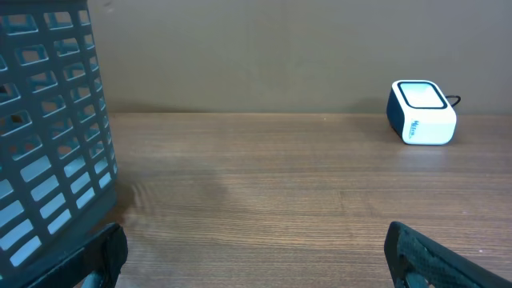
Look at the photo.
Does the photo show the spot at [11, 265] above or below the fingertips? Below
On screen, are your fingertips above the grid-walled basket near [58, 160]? No
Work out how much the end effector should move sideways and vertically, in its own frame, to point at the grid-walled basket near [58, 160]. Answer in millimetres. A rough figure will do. Left by 191 millimeters, then down by 51 millimeters
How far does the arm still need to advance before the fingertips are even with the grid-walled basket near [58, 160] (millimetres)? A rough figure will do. 145 millimeters
